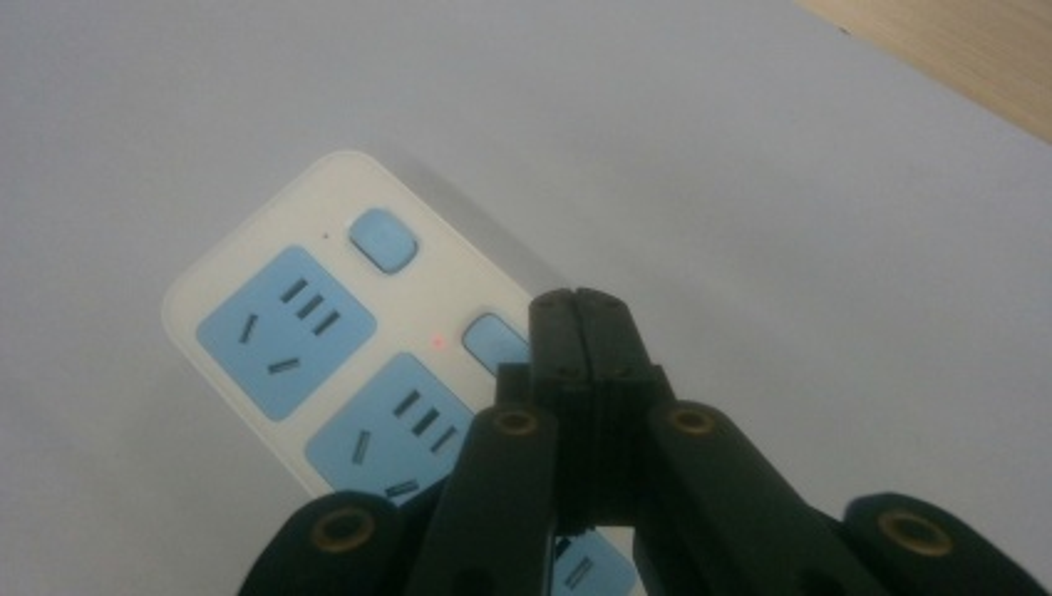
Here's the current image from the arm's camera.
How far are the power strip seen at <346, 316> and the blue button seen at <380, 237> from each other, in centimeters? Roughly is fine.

2 centimeters

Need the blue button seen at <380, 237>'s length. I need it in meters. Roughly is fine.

0.02 meters

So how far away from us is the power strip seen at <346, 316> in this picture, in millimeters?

136 millimeters

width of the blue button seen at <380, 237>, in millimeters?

12 millimeters

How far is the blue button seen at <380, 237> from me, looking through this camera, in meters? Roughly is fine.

0.14 meters

